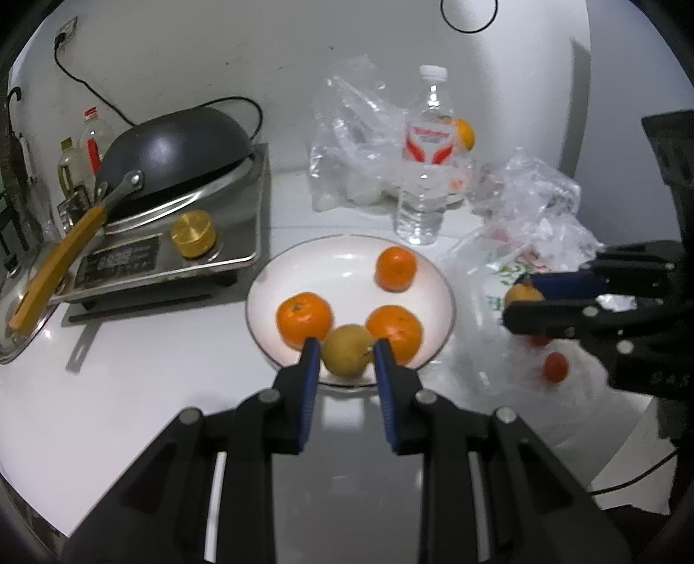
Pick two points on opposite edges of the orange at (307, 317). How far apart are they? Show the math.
True size: about 4.1 cm
Edge pixels: (279, 330), (330, 308)
Size in pixels = sqrt((330 - 279)^2 + (330 - 308)^2) = 56 px
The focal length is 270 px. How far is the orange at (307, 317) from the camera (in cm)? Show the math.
Distance = focal length * true size / size in pixels = 270 * 4.1 / 56 = 19.8 cm
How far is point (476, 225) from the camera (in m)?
0.39
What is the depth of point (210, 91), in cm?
41.6
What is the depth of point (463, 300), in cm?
24.9
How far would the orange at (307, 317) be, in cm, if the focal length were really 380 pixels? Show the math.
Distance = focal length * true size / size in pixels = 380 * 4.1 / 56 = 27.8 cm
